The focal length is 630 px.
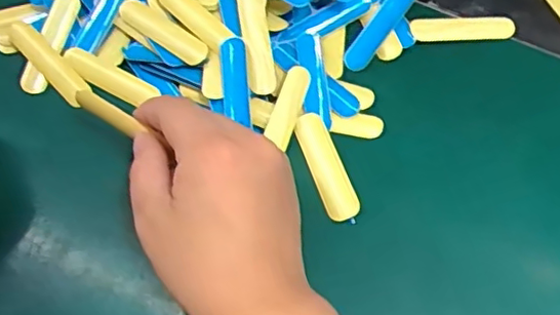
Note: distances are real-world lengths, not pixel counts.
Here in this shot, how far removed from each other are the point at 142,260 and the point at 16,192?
0.263 feet

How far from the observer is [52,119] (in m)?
0.355

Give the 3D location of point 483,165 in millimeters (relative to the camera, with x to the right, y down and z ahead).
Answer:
(110, 4, 344)

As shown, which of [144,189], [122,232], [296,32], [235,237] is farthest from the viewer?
[296,32]

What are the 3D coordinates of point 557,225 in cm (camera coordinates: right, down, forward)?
(14.5, 3.5, 33.3)

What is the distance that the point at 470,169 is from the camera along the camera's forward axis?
0.343 m

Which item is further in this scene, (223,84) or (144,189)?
(223,84)

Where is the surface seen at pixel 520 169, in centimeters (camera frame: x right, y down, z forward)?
(13.0, 0.7, 34.4)

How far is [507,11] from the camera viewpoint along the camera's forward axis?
38.2 centimetres

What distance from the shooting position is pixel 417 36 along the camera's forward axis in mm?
374

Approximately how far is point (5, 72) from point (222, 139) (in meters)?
0.181

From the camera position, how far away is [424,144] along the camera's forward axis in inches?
13.78

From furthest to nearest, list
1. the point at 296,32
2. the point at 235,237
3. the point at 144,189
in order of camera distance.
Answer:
1. the point at 296,32
2. the point at 144,189
3. the point at 235,237

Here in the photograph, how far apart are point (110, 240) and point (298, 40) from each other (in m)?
0.153

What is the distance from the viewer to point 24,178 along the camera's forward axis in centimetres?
34.5

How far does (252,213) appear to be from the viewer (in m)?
0.249

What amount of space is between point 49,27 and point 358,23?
180 mm

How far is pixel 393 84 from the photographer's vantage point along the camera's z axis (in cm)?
36.4

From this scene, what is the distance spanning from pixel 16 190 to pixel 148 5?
0.416 ft

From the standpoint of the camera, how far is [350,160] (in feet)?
1.139

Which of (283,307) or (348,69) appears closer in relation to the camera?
(283,307)

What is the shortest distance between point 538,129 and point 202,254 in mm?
211
